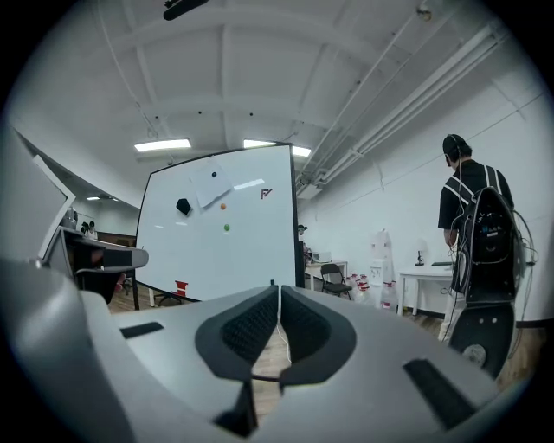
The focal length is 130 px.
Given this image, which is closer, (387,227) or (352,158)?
(387,227)

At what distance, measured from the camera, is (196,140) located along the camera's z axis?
9.219 ft

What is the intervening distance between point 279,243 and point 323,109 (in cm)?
305.6

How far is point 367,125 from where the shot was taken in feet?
7.054

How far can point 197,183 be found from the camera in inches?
29.33

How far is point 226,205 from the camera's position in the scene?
0.689m

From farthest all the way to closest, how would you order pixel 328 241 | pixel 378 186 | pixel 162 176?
pixel 328 241 > pixel 378 186 > pixel 162 176

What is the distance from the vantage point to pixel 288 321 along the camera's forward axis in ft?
0.293

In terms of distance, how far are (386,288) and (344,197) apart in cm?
236.5

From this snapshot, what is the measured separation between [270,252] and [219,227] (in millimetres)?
307

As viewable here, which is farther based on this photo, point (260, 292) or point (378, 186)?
point (378, 186)

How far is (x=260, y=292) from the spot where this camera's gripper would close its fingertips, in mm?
16

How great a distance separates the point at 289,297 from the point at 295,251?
20.31 inches

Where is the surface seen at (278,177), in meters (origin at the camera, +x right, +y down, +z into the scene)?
(-0.001, -0.237, 0.692)

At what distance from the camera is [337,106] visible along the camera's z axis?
2.074 metres

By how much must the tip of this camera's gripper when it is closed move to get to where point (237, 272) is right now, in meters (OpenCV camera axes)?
(-0.194, 0.197, 0.495)

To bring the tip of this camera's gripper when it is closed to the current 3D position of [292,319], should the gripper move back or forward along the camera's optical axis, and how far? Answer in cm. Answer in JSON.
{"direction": "back", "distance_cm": 2.1}

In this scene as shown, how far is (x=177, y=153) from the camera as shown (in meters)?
2.803

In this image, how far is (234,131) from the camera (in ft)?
8.924

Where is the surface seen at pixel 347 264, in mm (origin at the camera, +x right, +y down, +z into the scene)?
(1720, 1076, 2957)

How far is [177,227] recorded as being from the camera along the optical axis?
698 mm

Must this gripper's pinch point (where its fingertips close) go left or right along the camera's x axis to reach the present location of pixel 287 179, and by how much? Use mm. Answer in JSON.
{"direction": "right", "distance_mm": 57}

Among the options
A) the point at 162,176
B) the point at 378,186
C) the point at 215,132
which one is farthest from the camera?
the point at 215,132

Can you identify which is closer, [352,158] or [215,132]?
[352,158]

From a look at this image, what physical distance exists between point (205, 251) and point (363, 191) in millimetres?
3171

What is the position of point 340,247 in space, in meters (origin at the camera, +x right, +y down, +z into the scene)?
(1.658, 0.690, 3.271)

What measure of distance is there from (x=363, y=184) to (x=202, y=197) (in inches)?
124.36
